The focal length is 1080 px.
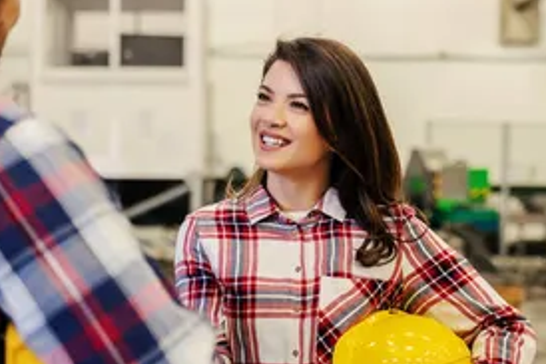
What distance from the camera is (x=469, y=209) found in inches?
462

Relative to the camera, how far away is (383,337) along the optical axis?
1604 mm

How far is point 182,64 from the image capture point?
11815mm

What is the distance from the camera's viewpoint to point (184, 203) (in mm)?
12626

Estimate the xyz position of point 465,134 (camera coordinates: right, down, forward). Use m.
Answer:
(2.74, -0.68, 15.54)

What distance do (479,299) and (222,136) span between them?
1368 cm

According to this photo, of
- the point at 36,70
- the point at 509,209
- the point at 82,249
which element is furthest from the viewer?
the point at 509,209

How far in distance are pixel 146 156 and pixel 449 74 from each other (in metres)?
5.69

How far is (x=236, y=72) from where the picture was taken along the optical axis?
50.6 ft

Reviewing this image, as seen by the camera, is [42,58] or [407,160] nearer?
[42,58]

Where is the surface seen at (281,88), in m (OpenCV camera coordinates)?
(0.01, -0.15, 1.77)

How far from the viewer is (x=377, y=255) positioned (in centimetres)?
171

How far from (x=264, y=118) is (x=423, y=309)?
0.41 m

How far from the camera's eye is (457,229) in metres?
11.5

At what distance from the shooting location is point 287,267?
1.70 metres

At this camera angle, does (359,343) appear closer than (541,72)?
Yes

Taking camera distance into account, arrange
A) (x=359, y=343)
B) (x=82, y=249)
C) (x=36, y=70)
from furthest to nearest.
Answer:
(x=36, y=70), (x=359, y=343), (x=82, y=249)

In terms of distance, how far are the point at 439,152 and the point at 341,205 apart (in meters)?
11.1

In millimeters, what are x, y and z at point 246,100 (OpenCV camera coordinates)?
(-390, -1172, 15504)

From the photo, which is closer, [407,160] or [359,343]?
[359,343]

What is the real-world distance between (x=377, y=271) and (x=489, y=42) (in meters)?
14.4

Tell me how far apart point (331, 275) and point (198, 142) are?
32.6 ft

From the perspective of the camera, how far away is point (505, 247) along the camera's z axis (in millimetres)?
14141
